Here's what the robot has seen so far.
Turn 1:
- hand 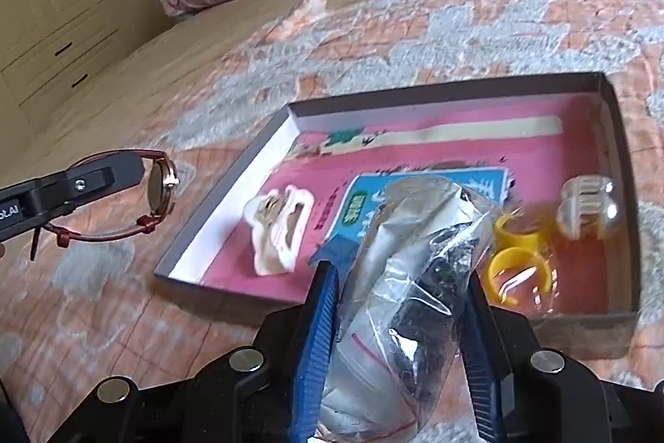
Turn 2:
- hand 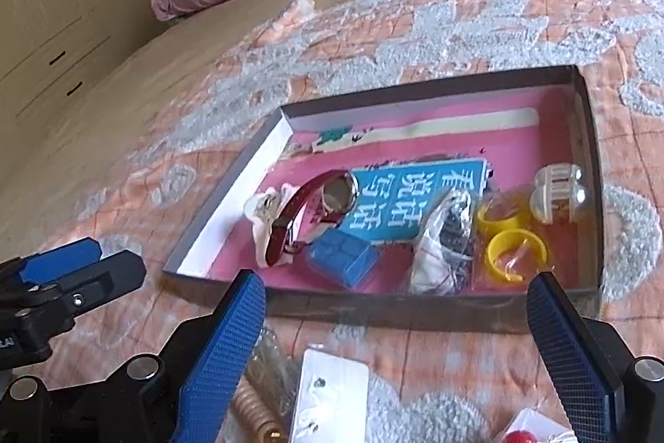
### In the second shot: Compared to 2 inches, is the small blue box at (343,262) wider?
No

